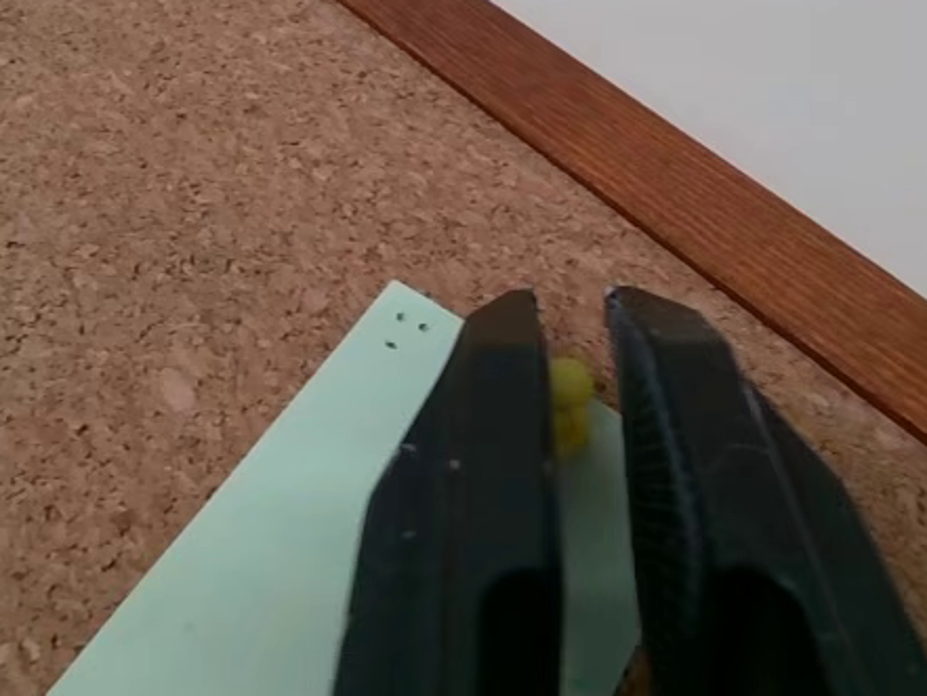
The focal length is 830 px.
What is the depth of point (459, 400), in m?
0.075
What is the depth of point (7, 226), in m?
0.118
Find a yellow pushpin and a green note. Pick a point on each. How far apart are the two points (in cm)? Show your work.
Yellow pushpin: pixel (570, 387), depth ~ 9.8 cm
Green note: pixel (314, 579), depth ~ 9.2 cm
Gap across the image ~ 3.6 cm
Depth gap = 9.8 - 9.2 = 0.6 cm
Straight-line distance = sqrt(gap across the image**2 + depth gap**2) = sqrt(3.6**2 + 0.6**2) = 3.6 cm
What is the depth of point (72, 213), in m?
0.120
